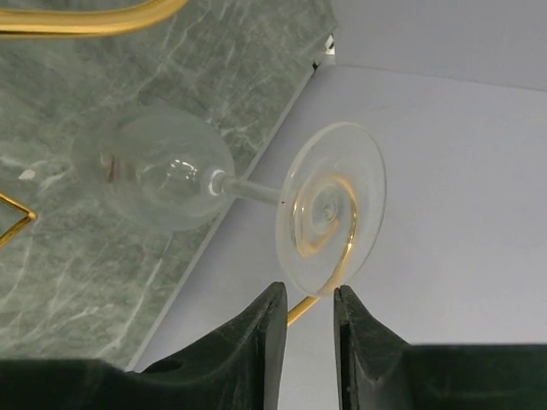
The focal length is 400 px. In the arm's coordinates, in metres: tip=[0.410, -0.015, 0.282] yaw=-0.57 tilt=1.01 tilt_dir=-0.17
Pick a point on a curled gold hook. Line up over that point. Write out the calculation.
Curled gold hook: pixel (121, 19)
Spot straight below the gripper: (295, 277)
Offset right in the picture ≈ -0.045 m
Offset up in the picture ≈ 0.089 m
Picture right, in the arm's axes = (cos(yaw), sin(yaw)) = (cos(-0.57), sin(-0.57)) = (0.842, -0.540)
Picture up, in the arm's axes = (-sin(yaw), cos(yaw)) = (0.540, 0.842)
Move = offset right · picture right + offset up · picture up = -0.045 · (0.842, -0.540) + 0.089 · (0.540, 0.842) = (0.010, 0.099) m
Target = tip + move = (0.410, -0.015) + (0.010, 0.099) = (0.420, 0.084) m
Length of the move = √(0.010² + 0.099²) = 0.100 m
Lined up before the move (within 0.02 m)? 0.100 ≥ 0.02, so no
